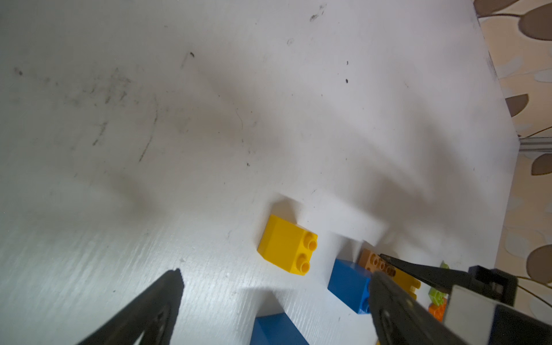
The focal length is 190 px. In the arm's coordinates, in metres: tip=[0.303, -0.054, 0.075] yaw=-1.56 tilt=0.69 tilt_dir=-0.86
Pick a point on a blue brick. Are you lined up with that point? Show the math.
Blue brick: at (274, 329)
Spot straight below the gripper: (232, 238)
Error right in the image ≈ 0.030 m
Error up in the image ≈ -0.073 m
Image right, in the arm's axes = (cos(yaw), sin(yaw)) = (cos(-1.56), sin(-1.56)) = (0.011, -1.000)
Image up, in the arm's axes = (-sin(yaw), cos(yaw)) = (1.000, 0.011)
Move = error right * image right + error up * image up = 0.030 * (0.011, -1.000) + (-0.073) * (1.000, 0.011) = (-0.073, -0.031) m
New position = tip + move = (0.303, -0.054) + (-0.073, -0.031) = (0.230, -0.085) m
Distance to move = sqrt((-0.073)^2 + (-0.031)^2) = 0.079 m
Lined up (within 0.02 m)? 0.079 >= 0.02, so no
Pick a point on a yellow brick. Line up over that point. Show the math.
Yellow brick: at (288, 245)
Spot straight below the gripper: (232, 238)
Error right in the image ≈ 0.035 m
Error up in the image ≈ -0.003 m
Image right, in the arm's axes = (cos(yaw), sin(yaw)) = (cos(-1.56), sin(-1.56)) = (0.011, -1.000)
Image up, in the arm's axes = (-sin(yaw), cos(yaw)) = (1.000, 0.011)
Move = error right * image right + error up * image up = 0.035 * (0.011, -1.000) + (-0.003) * (1.000, 0.011) = (-0.003, -0.035) m
New position = tip + move = (0.303, -0.054) + (-0.003, -0.035) = (0.300, -0.089) m
Distance to move = sqrt((-0.003)^2 + (-0.035)^2) = 0.035 m
Lined up before the move (within 0.02 m)? 0.035 >= 0.02, so no
